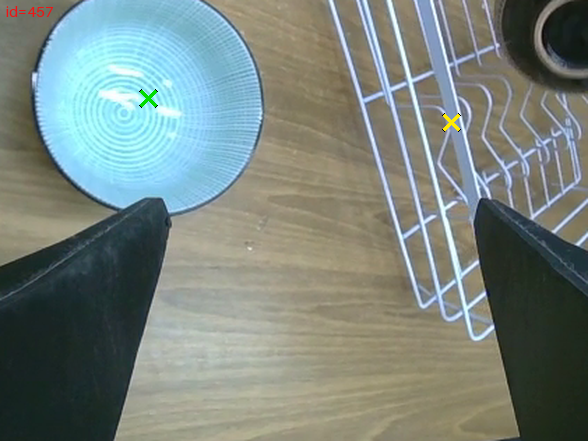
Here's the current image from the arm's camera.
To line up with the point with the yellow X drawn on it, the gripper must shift right.
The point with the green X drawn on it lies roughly 189mm from the fingertips.
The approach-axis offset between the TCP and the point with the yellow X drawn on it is 141mm.
